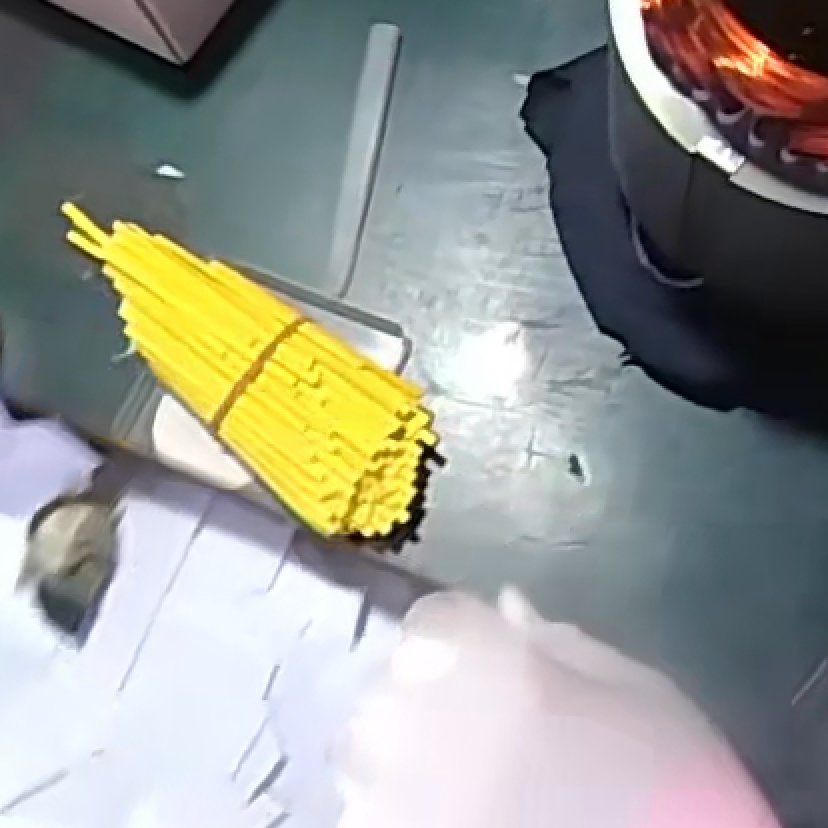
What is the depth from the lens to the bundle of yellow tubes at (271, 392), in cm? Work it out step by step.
Edge pixels: (61, 211), (435, 462)
True size across the view ≈ 18.3 cm
Size in pixels = sqrt((435 - 61)^2 + (462 - 211)^2) = 450 px
Focal length ≈ 1180 px
Distance from the camera = focal length * true size / size in pixels = 1180 * 18.3 / 450 = 48.0 cm
